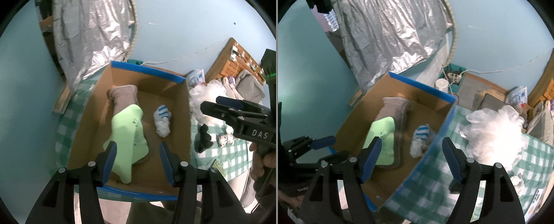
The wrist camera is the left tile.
direct distance the grey-beige sock at [124, 96]–point [122, 127]	8cm
camera range to the black sock at [204, 138]	28cm
the small white sock at [224, 139] observed depth	29cm
